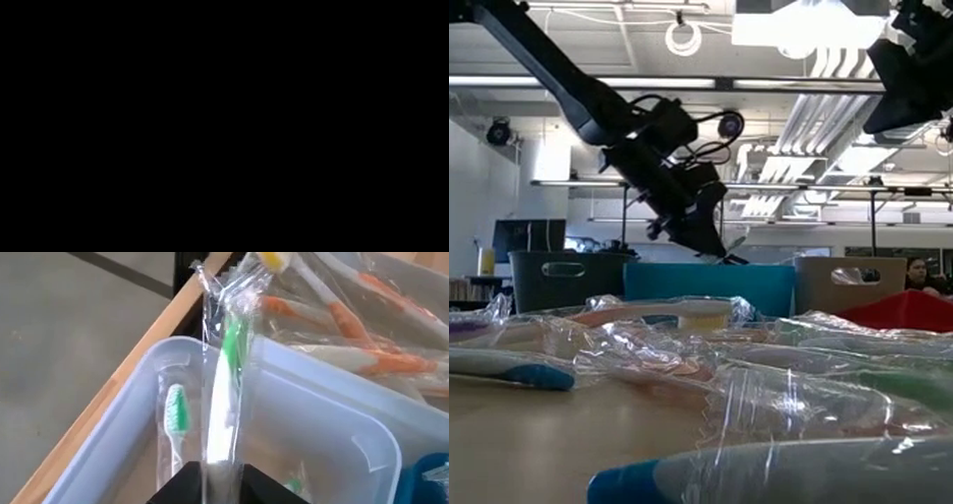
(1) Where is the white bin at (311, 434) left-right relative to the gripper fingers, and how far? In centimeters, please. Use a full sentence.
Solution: To line the gripper up with the white bin at (311, 434), it needs to move 5.4 cm right.
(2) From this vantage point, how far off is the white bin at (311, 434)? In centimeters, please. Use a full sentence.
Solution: The camera sees the white bin at (311, 434) at a depth of 17.6 cm.
